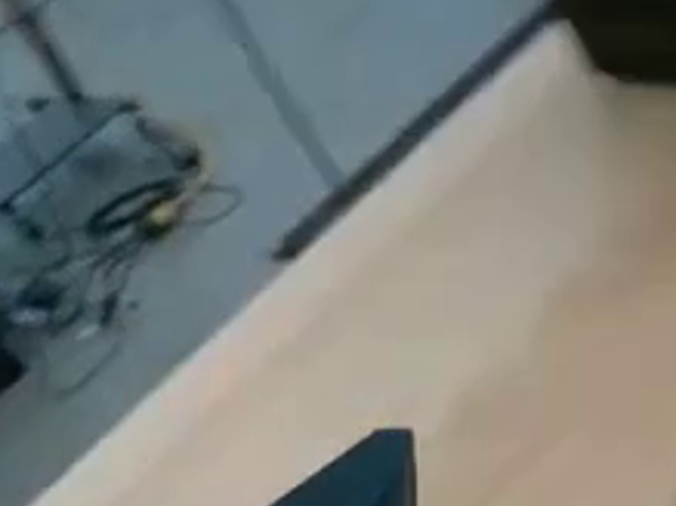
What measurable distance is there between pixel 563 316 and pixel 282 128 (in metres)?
2.94

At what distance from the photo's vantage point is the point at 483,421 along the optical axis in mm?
285

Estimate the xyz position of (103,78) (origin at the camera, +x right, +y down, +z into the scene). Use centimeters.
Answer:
(-88.6, -67.1, 412.1)

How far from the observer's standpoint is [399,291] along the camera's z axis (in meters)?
0.35

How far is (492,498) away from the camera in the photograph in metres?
0.26

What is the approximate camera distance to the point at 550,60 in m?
0.45

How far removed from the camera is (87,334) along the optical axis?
267.0 centimetres

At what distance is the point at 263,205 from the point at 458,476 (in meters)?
2.58

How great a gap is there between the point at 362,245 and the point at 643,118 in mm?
119

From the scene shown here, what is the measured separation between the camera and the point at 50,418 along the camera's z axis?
7.987ft

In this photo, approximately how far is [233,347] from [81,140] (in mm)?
3333

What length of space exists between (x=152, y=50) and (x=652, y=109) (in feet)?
12.93

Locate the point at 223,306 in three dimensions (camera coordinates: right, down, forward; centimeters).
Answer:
(-26.6, 13.4, 250.1)

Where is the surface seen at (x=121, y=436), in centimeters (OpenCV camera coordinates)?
(-7.2, 6.3, 35.3)

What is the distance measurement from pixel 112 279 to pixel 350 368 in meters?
2.59

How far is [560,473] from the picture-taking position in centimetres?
25.6

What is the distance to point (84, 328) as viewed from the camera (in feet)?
8.88

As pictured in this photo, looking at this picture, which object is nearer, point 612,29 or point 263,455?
point 263,455

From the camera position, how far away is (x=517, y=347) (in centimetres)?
30.4
